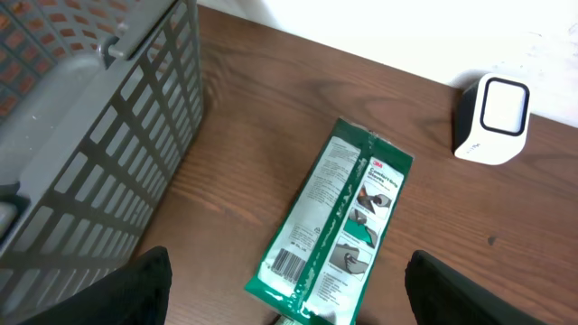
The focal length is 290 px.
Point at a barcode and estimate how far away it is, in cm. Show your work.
Pixel: (287, 266)
Endpoints: (275, 258), (300, 272)
Span in pixels = sqrt((300 - 275)^2 + (272 - 258)^2) = 29 px
True span ≈ 3.6 cm
Depth = focal length * true span / span in pixels = 290 * 3.6 / 29 = 36.0 cm
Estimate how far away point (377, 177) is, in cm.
44.5
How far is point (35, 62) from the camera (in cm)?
40.1
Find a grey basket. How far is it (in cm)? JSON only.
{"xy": [93, 171], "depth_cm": 19.4}
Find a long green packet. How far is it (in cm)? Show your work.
Pixel: (310, 279)
Endpoints: (294, 205), (377, 251)
Span in pixels = sqrt((377 - 294)^2 + (251 - 205)^2) = 95 px
True span ≈ 13.0 cm
Depth = focal length * true span / span in pixels = 290 * 13.0 / 95 = 39.7 cm
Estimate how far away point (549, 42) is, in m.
0.42
